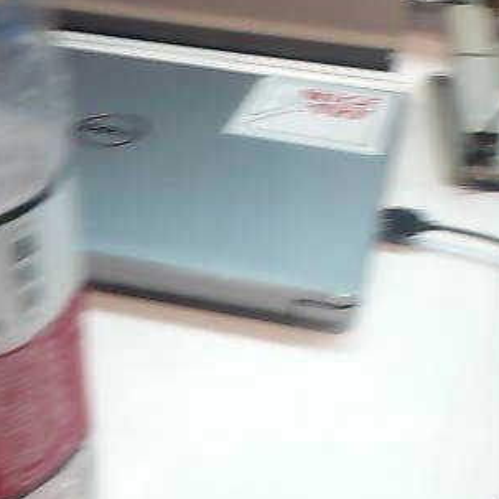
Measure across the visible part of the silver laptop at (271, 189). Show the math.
Real size ≈ 15.5 cm
Endpoints: (78, 164), (377, 204)
Apparent size = √((377 − 78)² + (204 − 164)²) = 302 px
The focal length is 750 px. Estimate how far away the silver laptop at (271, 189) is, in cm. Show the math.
Depth = focal length × real size / apparent size = 750 × 15.5 / 302 = 38.5 cm
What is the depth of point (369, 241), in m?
0.343
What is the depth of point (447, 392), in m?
0.296
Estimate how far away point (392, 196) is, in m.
0.420
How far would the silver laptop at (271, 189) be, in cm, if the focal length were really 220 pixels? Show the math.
Depth = focal length × real size / apparent size = 220 × 15.5 / 302 = 11.3 cm
